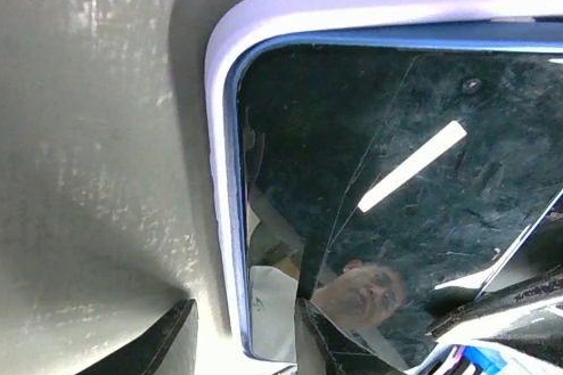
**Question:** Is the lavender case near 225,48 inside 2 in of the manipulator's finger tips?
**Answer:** No

